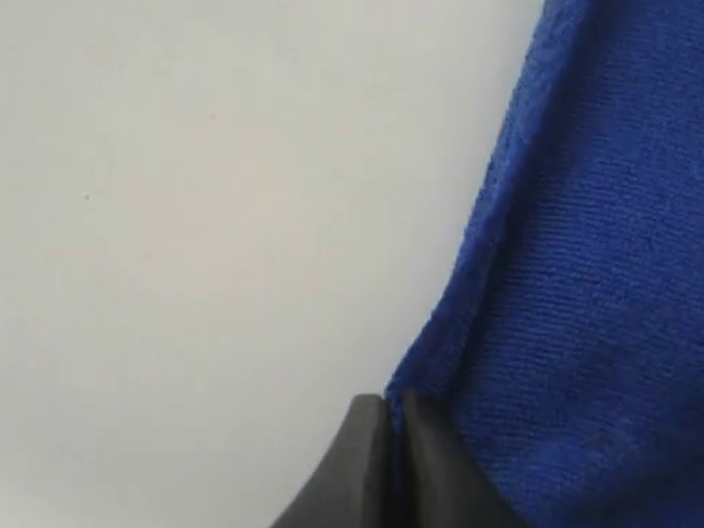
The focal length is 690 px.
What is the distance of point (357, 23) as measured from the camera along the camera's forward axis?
0.156 m

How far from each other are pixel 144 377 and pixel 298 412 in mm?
32

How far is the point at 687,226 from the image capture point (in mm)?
136

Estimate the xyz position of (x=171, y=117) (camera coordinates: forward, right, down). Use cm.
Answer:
(15.5, -3.9, -3.2)

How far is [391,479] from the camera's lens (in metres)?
0.098

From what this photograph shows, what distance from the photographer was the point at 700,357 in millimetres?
131

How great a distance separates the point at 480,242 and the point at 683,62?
58 millimetres

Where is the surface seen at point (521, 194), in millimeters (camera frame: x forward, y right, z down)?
(142, 35, -14)

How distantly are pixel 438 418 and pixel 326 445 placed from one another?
0.043m

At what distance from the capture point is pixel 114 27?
0.160 metres

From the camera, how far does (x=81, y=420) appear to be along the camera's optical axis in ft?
0.478

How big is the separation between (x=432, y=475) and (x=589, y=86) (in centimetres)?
9.5

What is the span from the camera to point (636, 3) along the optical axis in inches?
5.80

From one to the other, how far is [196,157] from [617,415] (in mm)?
102

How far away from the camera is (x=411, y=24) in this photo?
0.508 feet

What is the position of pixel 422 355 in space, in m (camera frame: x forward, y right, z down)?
(0.136, 0.014, 0.018)

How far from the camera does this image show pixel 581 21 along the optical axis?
146mm

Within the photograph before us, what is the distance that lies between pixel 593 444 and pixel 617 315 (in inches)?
0.99
